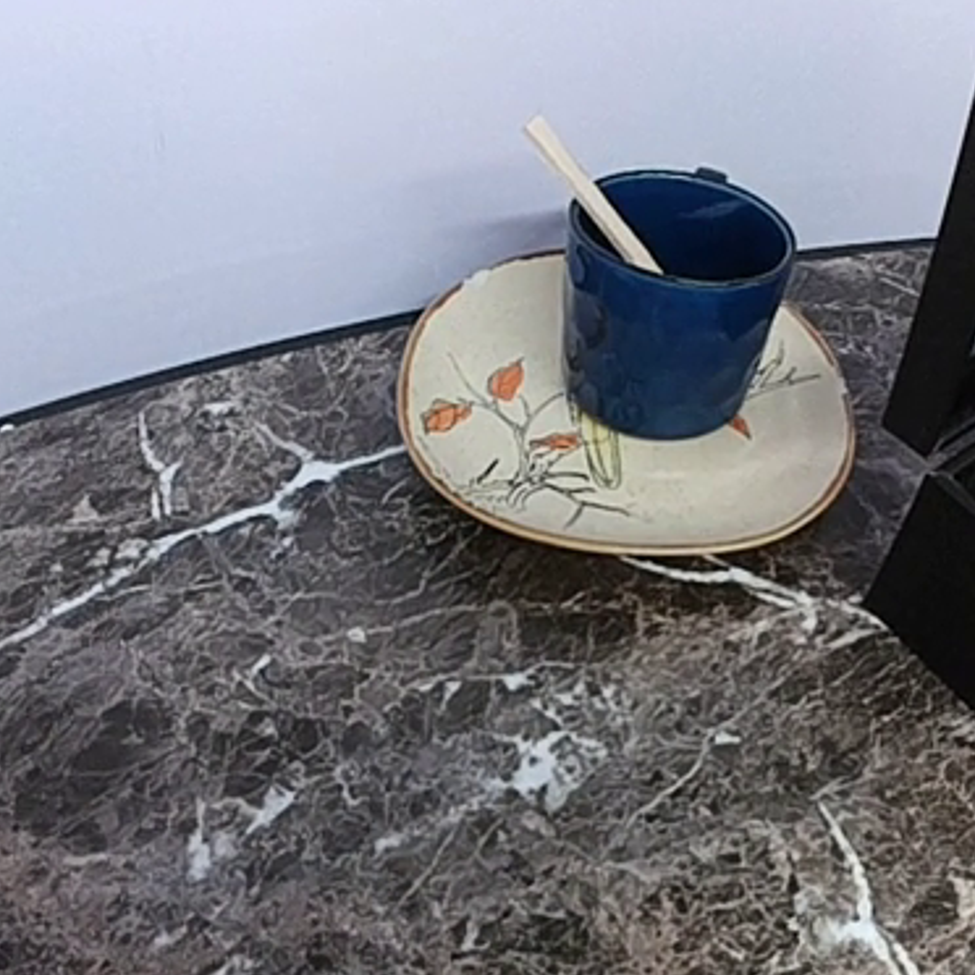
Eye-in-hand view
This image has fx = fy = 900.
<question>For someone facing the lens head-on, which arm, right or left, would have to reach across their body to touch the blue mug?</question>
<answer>Right</answer>
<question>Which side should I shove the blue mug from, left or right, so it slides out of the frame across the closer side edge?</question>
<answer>Left</answer>
